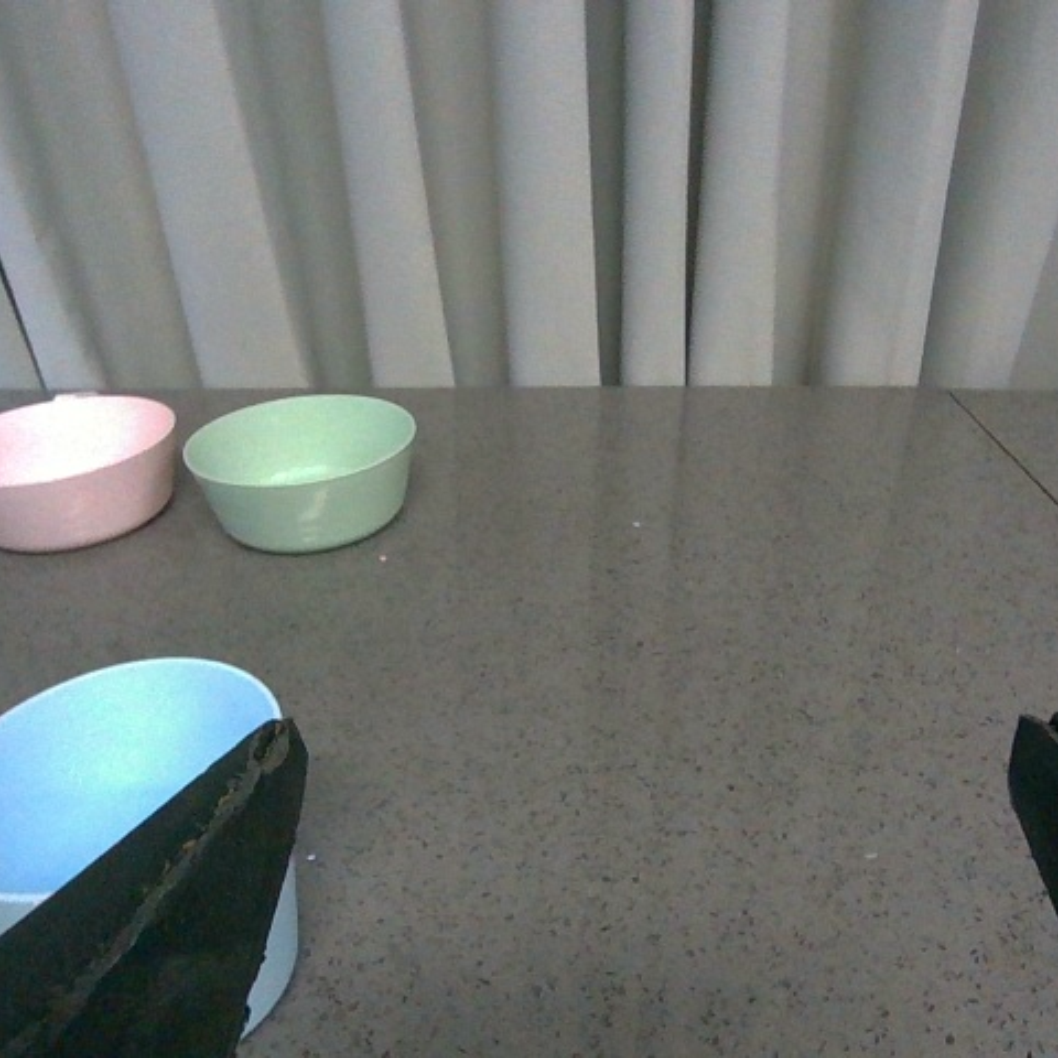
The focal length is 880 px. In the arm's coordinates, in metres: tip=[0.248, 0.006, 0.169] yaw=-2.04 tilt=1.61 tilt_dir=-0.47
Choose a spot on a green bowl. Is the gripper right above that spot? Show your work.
Green bowl: pixel (270, 494)
Spot straight below the gripper: below the picture
Error right in the picture ≈ -0.149 m
Error up in the picture ≈ 0.297 m
Picture right, in the arm's axes = (cos(yaw), sin(yaw)) = (cos(-2.04), sin(-2.04)) = (-0.452, -0.892)
Picture up, in the arm's axes = (-sin(yaw), cos(yaw)) = (0.892, -0.452)
Move = error right × picture right + error up × picture up = -0.149 × (-0.452, -0.892) + 0.297 × (0.892, -0.452) = (0.332, -0.001) m
Target = tip + move = (0.248, 0.006) + (0.332, -0.001) = (0.580, 0.005) m
Length of the move = √(0.332² + (-0.001)²) = 0.332 m
Lined up (within 0.02 m)? 0.332 ≥ 0.02, so no
